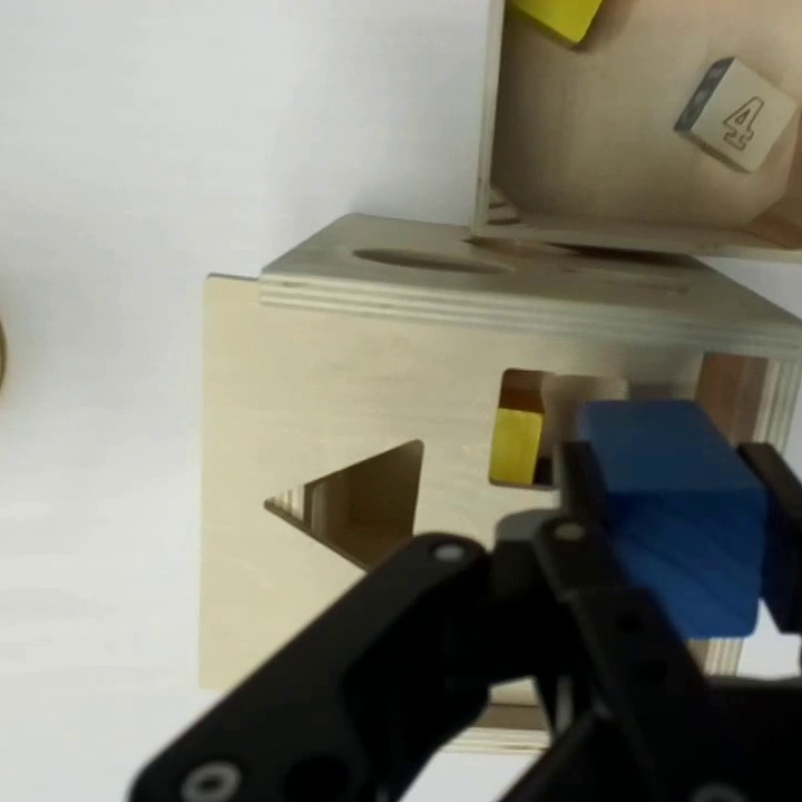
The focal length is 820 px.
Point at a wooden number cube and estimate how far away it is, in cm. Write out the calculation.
Position in the image: (739, 115)
Endpoints: (698, 89), (778, 141)
Size in pixels = sqrt((778 - 698)^2 + (141 - 89)^2) = 95 px
Physical size: about 3.6 cm
Depth = focal length * physical size / size in pixels = 820 * 3.6 / 95 = 31.1 cm
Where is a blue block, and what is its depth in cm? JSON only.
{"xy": [678, 446], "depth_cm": 16.1}
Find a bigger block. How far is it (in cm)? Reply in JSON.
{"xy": [680, 512], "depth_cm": 14.3}
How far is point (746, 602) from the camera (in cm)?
14.6
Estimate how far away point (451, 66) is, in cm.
31.8
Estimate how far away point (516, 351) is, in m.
0.216
